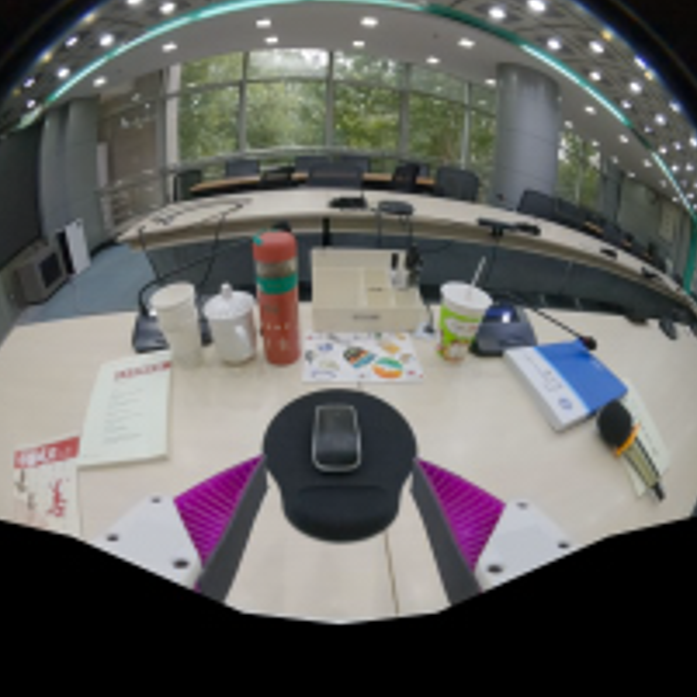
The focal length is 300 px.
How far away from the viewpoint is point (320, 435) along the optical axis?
1.329ft

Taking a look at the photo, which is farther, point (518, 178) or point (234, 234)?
point (518, 178)

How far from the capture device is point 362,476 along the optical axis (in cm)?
36.1

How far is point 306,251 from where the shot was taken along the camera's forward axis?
6.185 feet

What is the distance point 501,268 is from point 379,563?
95.69 inches

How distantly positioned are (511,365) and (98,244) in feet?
18.40

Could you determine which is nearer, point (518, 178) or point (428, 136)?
point (518, 178)

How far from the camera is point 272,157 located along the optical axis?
3991 millimetres

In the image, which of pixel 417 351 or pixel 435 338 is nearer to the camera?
pixel 417 351

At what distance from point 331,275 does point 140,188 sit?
512.8cm

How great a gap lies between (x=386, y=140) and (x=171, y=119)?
361.1 centimetres

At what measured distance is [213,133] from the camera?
353.6 centimetres

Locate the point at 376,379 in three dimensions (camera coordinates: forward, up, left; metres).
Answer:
(0.512, -0.053, -0.047)

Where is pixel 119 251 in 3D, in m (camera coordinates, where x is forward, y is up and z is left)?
(3.271, 1.415, 3.296)

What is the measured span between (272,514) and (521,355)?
53.8 cm

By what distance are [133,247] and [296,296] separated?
1.62 m

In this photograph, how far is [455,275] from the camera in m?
2.14

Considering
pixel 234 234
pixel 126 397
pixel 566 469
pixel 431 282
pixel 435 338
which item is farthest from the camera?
pixel 431 282

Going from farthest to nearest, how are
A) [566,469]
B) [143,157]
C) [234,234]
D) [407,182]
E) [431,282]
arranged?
[143,157] > [407,182] > [431,282] > [234,234] > [566,469]

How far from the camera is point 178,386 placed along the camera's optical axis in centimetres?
46.7

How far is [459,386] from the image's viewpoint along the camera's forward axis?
50.8 cm

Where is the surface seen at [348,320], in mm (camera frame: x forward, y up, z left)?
(601, 55, 0)

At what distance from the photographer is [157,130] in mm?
3028
